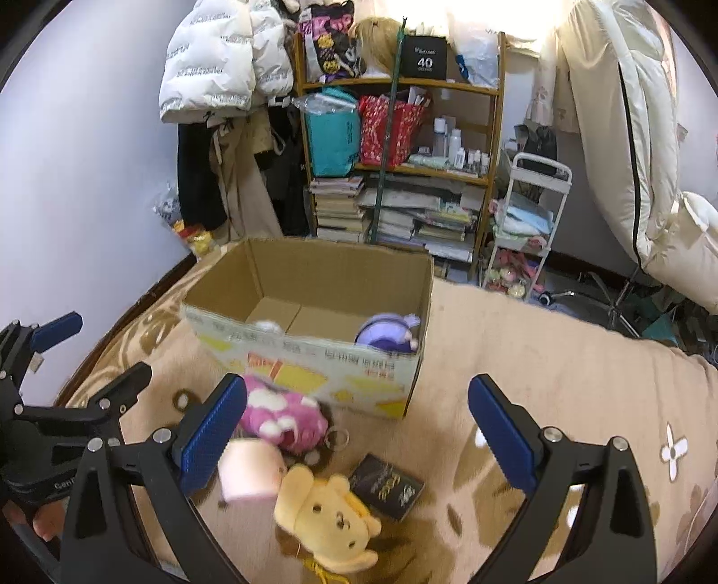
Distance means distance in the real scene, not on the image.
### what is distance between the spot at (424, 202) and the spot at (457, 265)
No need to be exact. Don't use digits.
Twenty-nine centimetres

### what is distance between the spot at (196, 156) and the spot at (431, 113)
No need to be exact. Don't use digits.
Eighty-eight centimetres

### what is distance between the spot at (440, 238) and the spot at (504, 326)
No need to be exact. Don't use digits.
Seventy-three centimetres

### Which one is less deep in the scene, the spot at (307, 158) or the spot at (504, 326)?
The spot at (504, 326)

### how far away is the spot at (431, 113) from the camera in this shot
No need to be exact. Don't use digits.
Eighty-five centimetres

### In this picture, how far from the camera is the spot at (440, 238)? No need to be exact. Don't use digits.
One hundred three centimetres

